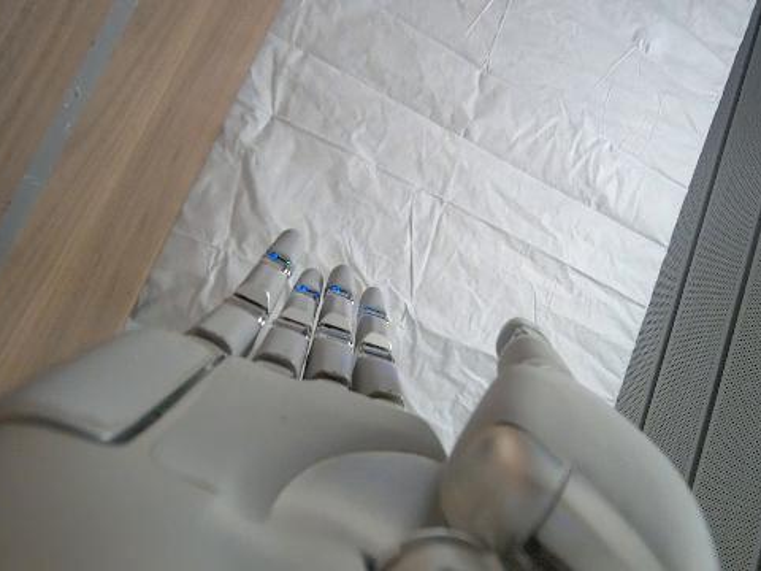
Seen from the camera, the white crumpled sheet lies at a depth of 24.2 inches.
